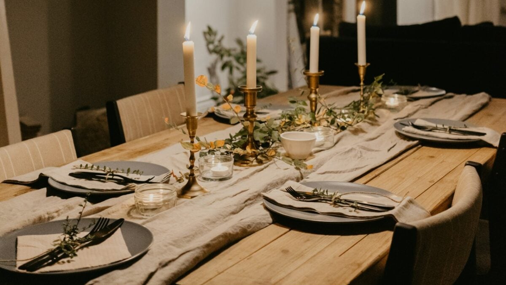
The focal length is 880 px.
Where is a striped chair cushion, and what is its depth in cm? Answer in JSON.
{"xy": [151, 111], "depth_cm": 276.8}
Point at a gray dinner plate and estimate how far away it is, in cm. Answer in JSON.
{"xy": [331, 189], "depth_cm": 192.7}
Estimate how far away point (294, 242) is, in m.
1.696
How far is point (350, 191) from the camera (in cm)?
191.5
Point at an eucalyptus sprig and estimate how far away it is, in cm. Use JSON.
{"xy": [73, 234], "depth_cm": 164.1}
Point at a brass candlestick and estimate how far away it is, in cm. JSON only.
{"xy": [192, 182], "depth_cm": 190.0}
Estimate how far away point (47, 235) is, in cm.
165.4
